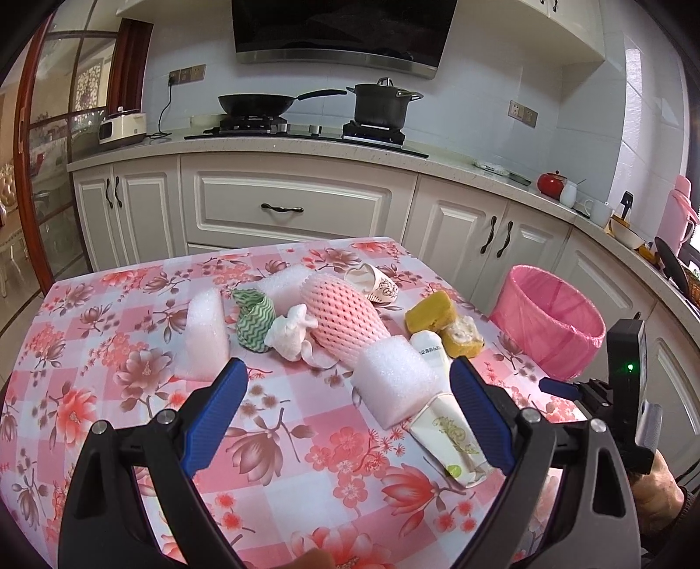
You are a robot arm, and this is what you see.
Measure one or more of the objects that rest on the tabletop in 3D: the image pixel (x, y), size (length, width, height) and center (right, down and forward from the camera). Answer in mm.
1. white foam block: [393, 380]; [70, 60, 63]; [45, 100, 250] mm
2. white crumpled tissue: [287, 335]; [73, 31, 64]; [-52, 62, 282] mm
3. crushed paper cup: [257, 314]; [46, 21, 75]; [-107, 44, 284] mm

